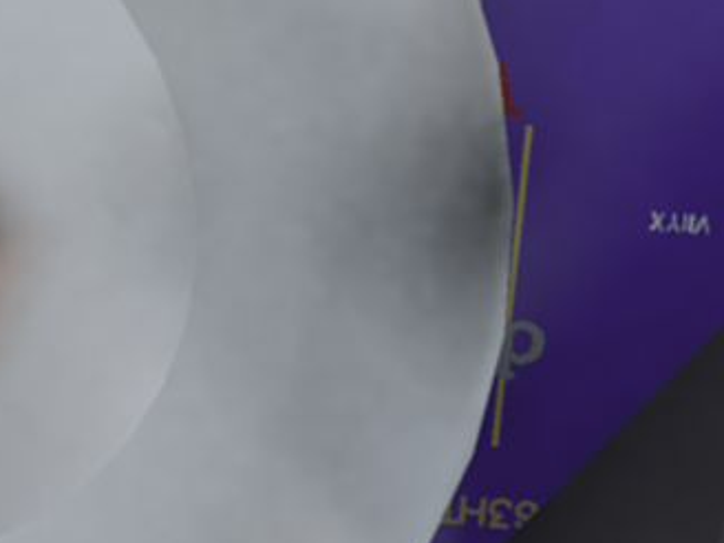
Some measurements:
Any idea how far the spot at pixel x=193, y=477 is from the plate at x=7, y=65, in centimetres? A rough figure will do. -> 9 cm.
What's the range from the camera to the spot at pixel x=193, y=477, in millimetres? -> 194 mm.
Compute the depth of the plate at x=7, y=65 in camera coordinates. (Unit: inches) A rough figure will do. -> 7 in.
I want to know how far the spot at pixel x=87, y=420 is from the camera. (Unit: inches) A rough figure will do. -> 8 in.
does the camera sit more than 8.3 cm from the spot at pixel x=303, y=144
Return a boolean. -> True
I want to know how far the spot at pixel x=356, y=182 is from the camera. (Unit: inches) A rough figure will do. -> 7 in.
